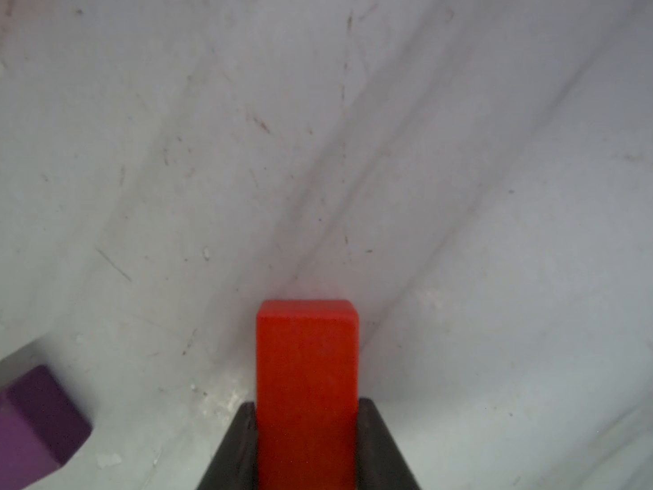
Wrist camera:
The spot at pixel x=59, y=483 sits 10.4 cm from the camera.
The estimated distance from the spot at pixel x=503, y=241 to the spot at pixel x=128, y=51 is 12.4 cm.
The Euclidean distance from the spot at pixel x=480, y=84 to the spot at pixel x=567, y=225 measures 4.9 cm.
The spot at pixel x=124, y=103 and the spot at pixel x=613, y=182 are 14.9 cm apart.
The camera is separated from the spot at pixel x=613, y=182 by 9.8 cm.
